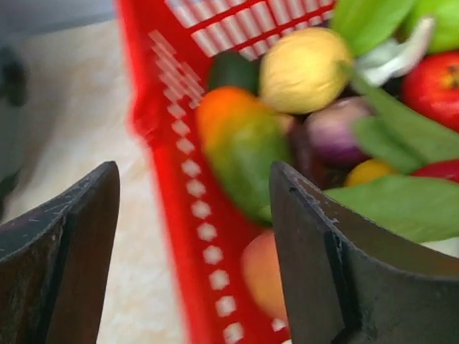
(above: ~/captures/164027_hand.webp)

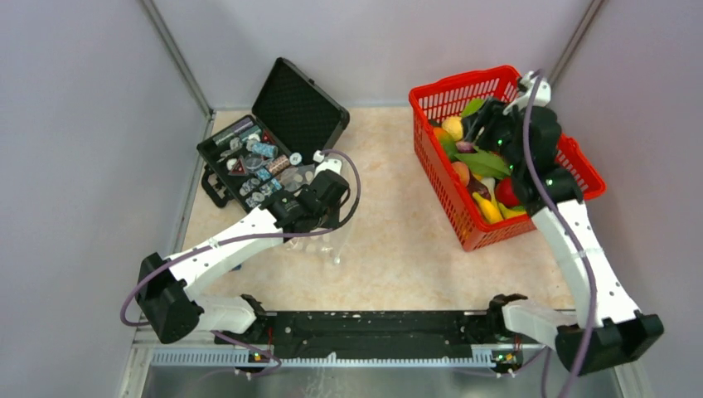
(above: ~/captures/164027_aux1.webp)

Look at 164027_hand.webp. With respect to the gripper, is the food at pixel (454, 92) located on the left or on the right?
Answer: right
